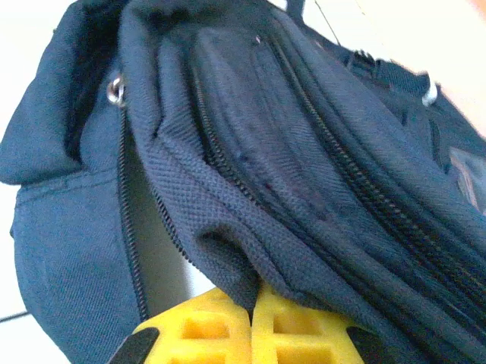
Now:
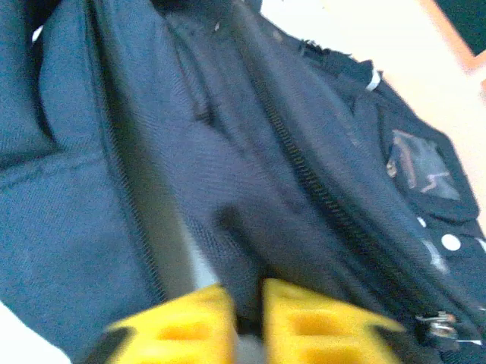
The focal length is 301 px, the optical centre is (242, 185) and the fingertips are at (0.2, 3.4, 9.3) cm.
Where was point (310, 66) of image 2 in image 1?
[361, 79]
